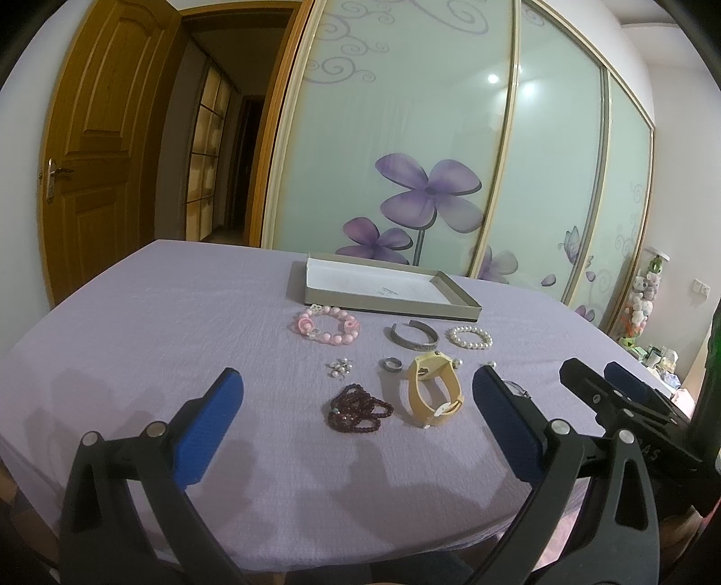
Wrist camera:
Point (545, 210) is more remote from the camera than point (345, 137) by 26 centimeters.
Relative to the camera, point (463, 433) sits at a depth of 22 centimeters.
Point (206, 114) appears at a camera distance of 207 centimeters.
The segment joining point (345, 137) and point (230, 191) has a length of 330 centimeters.
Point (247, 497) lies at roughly 13 centimeters from the camera.
